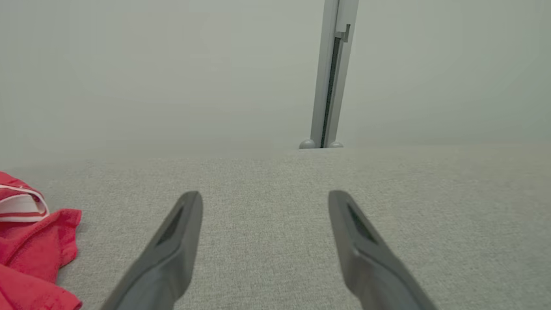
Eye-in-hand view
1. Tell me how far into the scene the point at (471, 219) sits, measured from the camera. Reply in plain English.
The point at (471, 219) sits 30.8 centimetres from the camera.
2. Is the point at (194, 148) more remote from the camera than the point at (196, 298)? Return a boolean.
True
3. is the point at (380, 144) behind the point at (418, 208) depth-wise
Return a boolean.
True
